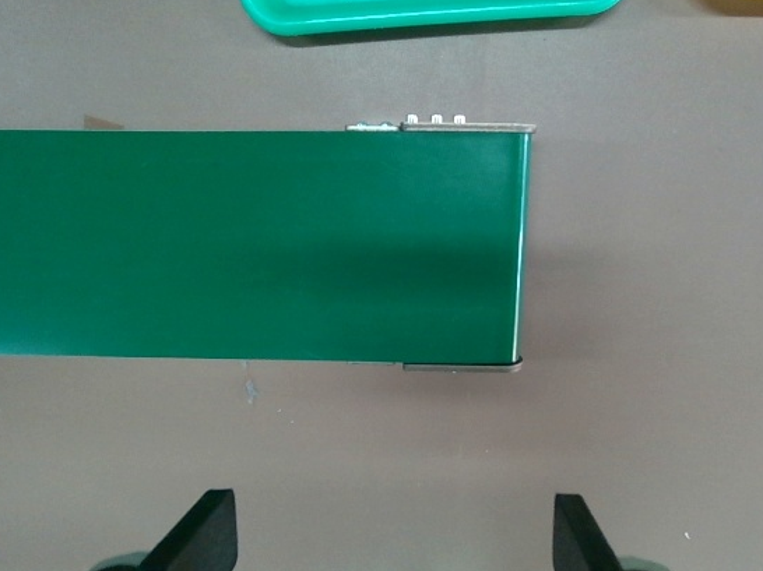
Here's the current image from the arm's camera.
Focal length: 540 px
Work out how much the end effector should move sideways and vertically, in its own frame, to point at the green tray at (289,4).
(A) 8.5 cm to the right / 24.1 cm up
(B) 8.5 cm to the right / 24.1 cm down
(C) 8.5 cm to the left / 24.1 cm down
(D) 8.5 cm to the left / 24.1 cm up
(D)
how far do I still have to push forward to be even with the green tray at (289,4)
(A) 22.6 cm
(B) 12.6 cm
(A)
